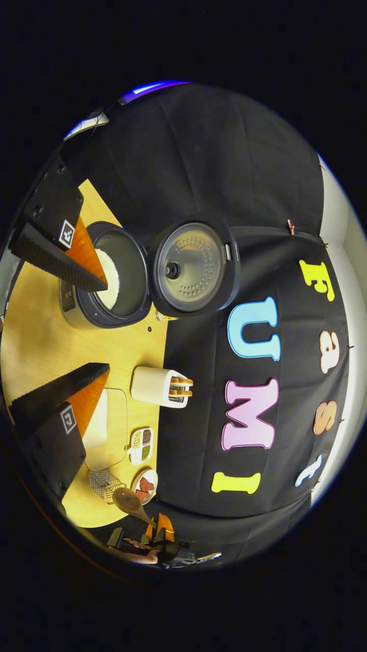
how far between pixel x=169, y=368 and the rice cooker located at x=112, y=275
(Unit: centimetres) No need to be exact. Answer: About 57 centimetres
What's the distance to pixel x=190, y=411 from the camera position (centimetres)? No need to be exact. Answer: About 72 centimetres
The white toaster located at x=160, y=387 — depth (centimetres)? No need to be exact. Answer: About 49 centimetres
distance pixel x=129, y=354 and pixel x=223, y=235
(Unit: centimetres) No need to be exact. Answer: About 49 centimetres
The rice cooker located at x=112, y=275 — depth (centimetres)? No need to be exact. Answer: About 40 centimetres
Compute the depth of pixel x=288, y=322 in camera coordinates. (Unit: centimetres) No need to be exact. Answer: About 67 centimetres
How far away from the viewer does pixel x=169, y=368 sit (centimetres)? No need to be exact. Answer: About 82 centimetres
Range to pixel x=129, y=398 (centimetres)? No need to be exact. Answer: About 52 centimetres
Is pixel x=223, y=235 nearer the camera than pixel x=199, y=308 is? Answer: Yes
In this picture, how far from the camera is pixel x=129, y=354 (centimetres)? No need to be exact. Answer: About 55 centimetres
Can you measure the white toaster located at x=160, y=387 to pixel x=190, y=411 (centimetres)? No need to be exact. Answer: About 34 centimetres
